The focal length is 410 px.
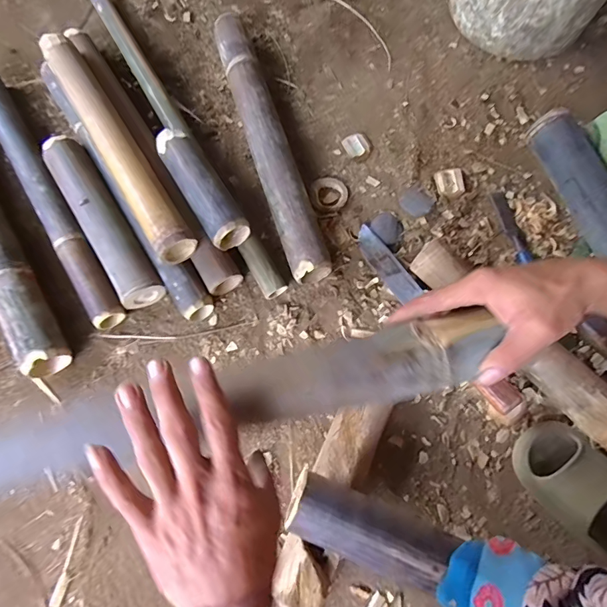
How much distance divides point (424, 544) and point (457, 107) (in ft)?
2.322

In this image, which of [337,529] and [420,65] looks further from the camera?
[420,65]

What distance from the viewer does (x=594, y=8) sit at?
694 millimetres

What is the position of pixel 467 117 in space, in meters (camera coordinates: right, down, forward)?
(0.298, -0.336, 0.750)

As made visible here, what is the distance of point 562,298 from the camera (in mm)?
304

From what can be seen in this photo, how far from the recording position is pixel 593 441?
55.5 centimetres

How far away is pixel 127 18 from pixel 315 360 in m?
0.884

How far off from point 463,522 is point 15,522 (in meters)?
0.603

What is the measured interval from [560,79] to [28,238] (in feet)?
3.221

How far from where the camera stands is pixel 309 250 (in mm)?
614

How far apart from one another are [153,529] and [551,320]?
0.309m

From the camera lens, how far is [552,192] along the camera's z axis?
2.303 ft

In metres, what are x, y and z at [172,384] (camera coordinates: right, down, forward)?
(-0.090, 0.055, 0.284)

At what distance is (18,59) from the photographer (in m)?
0.813

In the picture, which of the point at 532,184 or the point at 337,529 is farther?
the point at 532,184

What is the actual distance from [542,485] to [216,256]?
546 mm

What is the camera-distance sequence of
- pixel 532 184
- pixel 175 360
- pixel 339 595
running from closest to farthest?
1. pixel 339 595
2. pixel 175 360
3. pixel 532 184

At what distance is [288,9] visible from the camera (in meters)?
0.829

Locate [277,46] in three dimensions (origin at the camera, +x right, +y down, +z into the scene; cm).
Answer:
(-5.0, -50.7, 81.5)

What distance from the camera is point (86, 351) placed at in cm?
64.2

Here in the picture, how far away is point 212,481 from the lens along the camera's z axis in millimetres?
266

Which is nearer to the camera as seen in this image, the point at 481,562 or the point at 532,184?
the point at 481,562

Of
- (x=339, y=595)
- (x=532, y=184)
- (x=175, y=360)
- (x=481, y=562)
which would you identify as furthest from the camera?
(x=532, y=184)
